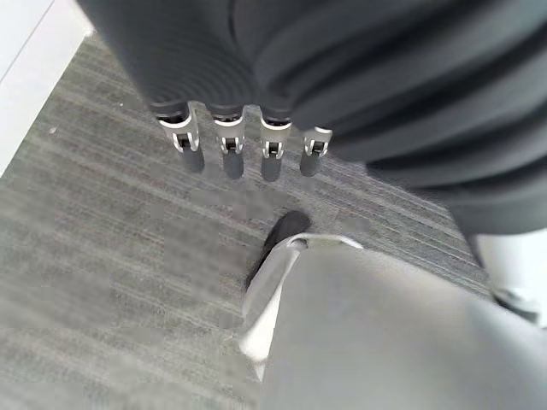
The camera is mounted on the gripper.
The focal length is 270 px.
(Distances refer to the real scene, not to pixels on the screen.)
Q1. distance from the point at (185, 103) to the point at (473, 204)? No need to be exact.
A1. 4 inches

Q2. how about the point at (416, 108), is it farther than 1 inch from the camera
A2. yes

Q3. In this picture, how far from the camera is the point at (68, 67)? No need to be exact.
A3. 21 inches

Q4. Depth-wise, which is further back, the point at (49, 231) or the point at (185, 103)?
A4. the point at (49, 231)

